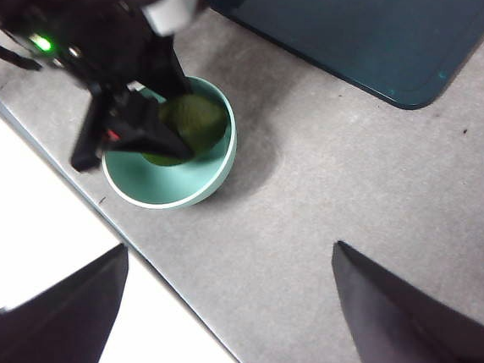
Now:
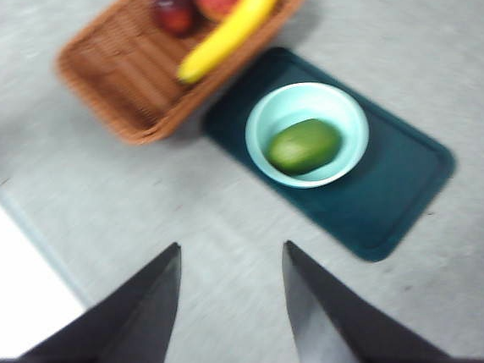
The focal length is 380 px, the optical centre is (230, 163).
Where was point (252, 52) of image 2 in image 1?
out of view
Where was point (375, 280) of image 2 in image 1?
[421, 128]
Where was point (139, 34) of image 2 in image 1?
out of view
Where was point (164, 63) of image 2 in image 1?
out of view
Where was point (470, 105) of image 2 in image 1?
out of view
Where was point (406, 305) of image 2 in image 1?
[464, 151]
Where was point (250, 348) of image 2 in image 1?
[270, 220]
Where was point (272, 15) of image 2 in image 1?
out of view
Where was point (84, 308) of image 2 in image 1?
[84, 200]
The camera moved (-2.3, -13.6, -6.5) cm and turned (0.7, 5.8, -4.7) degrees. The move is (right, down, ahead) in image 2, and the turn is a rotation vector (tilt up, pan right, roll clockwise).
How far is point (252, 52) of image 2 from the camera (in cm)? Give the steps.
Match in image 1: out of view, so can't triangulate
Depth ≈ 46.1 cm
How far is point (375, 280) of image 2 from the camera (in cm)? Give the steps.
Match in image 1: (421, 128)
Lens distortion: small
Corrected for the turn = (421, 128) rotated by (-0.7, -5.8, 4.7) degrees = (377, 148)
Shift in y = 148 - 280 = -132 px
Pixels from centre = 148 - 163 = -15 px
Depth = (focal length · move down - pixels from centre · move ahead) / shift = (380 · (-13.6) - (-15) · (-6.5)) / (-132) = (-5168 - 97.5) / (-132) = -5265.5 / (-132) = 39.9 cm
